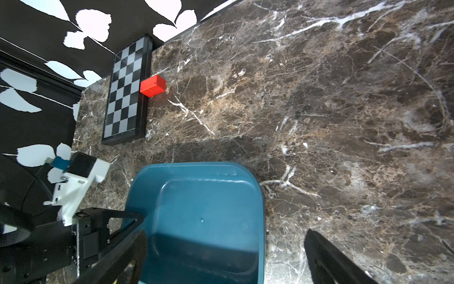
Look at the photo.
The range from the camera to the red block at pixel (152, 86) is 38.9cm.
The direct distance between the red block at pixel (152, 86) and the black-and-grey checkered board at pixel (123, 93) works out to 11.2cm.
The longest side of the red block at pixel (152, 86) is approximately 6.8cm.
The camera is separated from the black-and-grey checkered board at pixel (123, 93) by 43.7cm.
